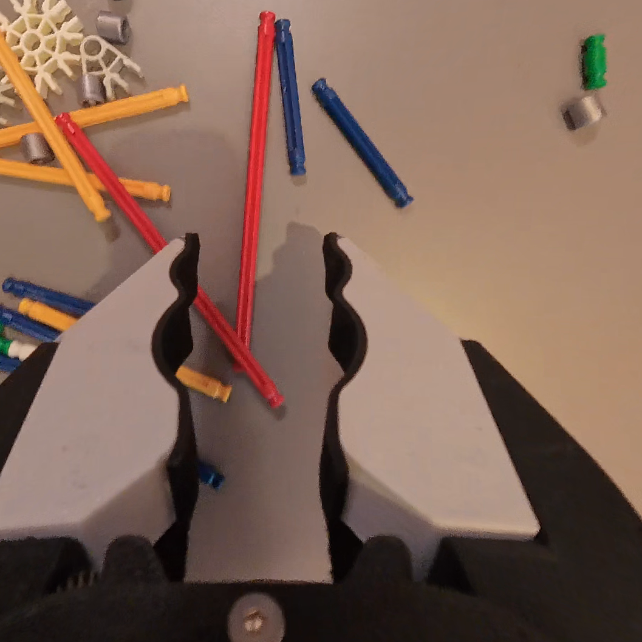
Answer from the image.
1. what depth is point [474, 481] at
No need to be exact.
7 centimetres
